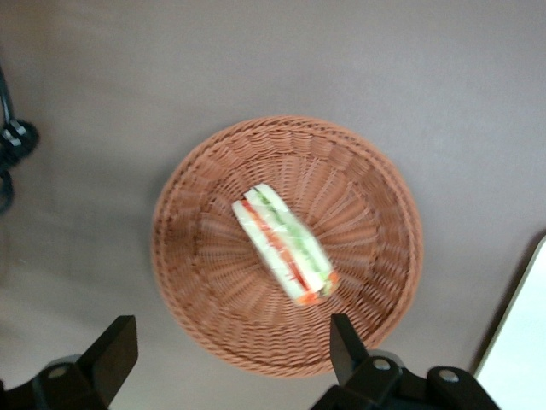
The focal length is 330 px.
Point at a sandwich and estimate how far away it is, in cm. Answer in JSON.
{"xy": [283, 244], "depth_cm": 31.0}
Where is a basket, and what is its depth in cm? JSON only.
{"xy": [204, 282], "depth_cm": 41.2}
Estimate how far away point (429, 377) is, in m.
0.10
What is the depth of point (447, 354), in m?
0.43
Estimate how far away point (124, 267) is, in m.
0.43
